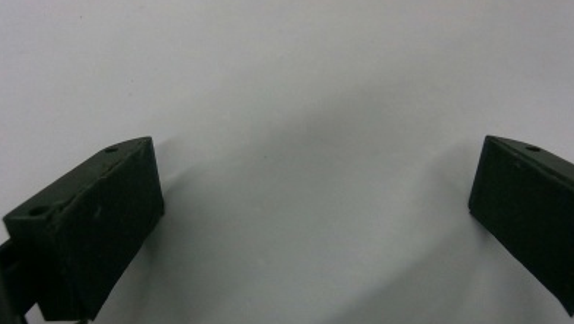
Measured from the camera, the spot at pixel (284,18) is 4.8 inches away.
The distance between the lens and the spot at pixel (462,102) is 4.3 inches.
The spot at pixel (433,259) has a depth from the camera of 3.6 inches.
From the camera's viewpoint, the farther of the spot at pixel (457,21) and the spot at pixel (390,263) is the spot at pixel (457,21).
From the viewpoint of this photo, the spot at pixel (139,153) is 3.1 inches away.
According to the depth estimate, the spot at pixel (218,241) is 3.7 inches from the camera.
